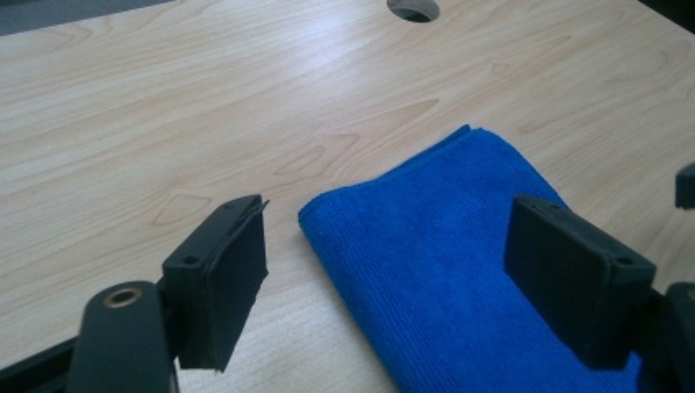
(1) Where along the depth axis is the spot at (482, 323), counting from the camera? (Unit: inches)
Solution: Around 6.9 in
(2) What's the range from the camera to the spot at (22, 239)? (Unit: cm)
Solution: Around 17.2 cm
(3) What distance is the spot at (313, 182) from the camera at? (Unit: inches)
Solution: Around 8.3 in
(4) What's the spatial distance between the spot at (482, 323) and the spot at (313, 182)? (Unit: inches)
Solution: Around 4.6 in
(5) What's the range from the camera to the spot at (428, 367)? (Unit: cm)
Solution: Around 15.2 cm
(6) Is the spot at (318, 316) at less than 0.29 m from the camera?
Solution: Yes
